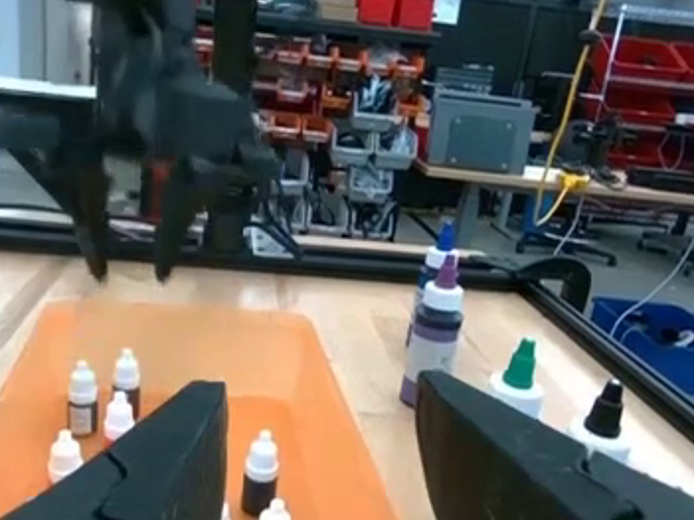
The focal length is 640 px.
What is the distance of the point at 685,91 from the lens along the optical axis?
150.76 inches

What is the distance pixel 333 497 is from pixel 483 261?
0.532m

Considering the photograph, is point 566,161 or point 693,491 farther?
point 566,161

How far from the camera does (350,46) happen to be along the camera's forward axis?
2.243m

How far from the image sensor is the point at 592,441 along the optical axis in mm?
301

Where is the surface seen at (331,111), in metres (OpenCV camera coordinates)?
(-0.065, -0.522, 2.279)

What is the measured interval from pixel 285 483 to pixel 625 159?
10.374 feet

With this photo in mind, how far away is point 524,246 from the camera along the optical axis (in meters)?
3.365

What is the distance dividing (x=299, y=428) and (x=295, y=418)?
14mm

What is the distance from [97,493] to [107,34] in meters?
0.330

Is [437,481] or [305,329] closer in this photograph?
[437,481]

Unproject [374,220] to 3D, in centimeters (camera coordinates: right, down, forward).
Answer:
(9.5, -14.9, 246.4)

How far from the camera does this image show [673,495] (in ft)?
0.224

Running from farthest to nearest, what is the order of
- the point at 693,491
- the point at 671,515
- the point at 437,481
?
1. the point at 693,491
2. the point at 437,481
3. the point at 671,515

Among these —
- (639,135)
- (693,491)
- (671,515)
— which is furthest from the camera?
(639,135)

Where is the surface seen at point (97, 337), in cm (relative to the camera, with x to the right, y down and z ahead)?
(-17.6, 5.4, 42.8)

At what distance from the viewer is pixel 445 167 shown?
230.5 cm

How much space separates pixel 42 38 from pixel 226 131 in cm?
487.5

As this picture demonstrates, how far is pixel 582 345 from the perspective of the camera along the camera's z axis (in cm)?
67.3

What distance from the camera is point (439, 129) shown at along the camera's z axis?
2281mm

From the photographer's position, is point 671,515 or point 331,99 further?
point 331,99

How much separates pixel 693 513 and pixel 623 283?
371.8cm

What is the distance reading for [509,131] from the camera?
229.7 cm
